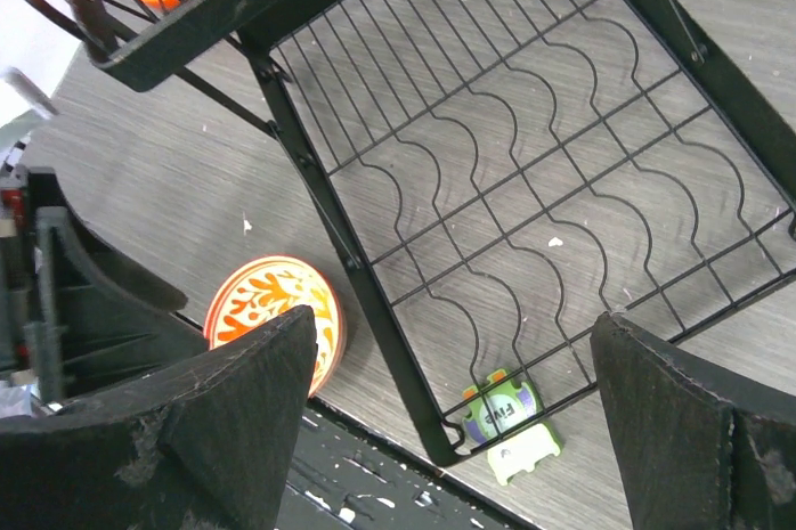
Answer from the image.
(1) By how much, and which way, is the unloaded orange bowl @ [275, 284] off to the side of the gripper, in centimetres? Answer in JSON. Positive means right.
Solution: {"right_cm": -14.4}
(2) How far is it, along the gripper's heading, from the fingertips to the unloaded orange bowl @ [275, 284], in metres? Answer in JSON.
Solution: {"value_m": 0.154}
